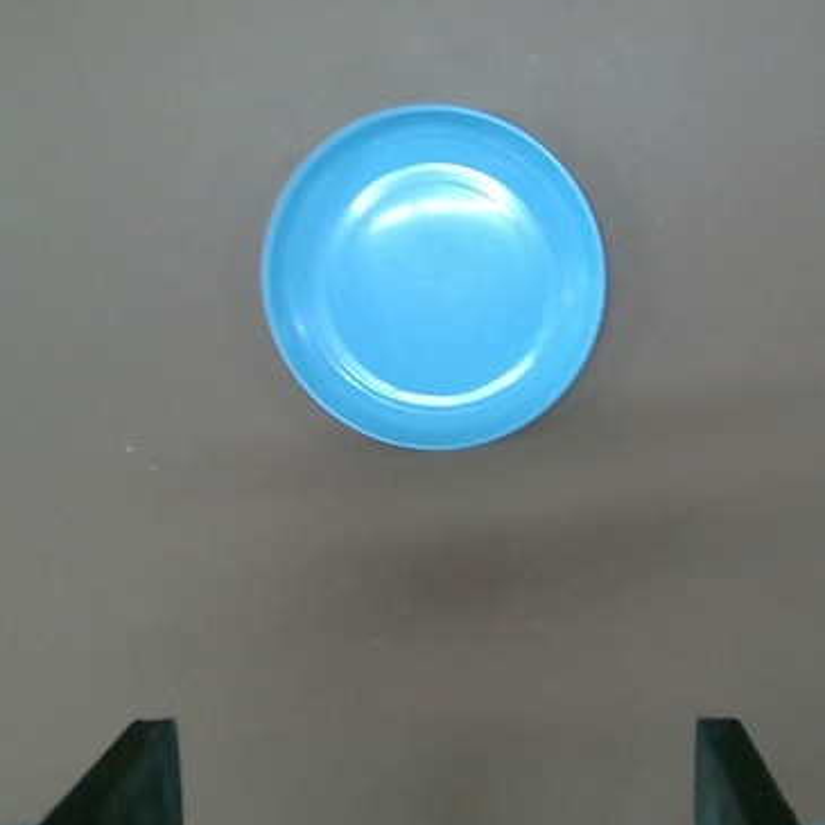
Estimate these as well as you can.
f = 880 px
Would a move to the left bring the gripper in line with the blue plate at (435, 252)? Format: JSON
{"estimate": true}

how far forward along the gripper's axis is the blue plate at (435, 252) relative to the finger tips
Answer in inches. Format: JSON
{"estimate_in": 14.4}

